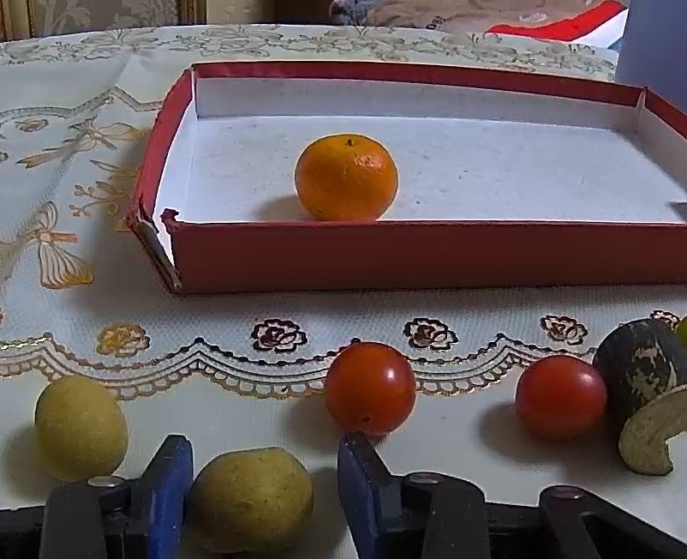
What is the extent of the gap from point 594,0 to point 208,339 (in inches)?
80.18

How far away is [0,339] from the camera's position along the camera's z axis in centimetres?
19.8

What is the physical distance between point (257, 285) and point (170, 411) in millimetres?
63

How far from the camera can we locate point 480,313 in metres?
0.241

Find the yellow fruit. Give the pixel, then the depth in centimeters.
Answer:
(250, 500), 13.1 centimeters

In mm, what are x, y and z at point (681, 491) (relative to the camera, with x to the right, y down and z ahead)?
(108, 65, 174)

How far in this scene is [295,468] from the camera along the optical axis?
14.2 centimetres

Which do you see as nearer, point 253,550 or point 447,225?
point 253,550

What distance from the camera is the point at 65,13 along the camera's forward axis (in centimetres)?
86.7

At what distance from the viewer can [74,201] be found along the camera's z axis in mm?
281

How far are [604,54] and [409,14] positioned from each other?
0.553 metres

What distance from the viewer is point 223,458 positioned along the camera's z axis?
0.139 m

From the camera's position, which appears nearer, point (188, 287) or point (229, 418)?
point (229, 418)

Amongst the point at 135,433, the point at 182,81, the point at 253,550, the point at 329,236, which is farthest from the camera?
the point at 182,81

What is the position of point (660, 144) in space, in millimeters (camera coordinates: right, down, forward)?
(227, -95, 408)

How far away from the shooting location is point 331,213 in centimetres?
27.3

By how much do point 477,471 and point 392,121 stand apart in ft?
0.880

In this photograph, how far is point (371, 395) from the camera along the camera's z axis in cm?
17.7
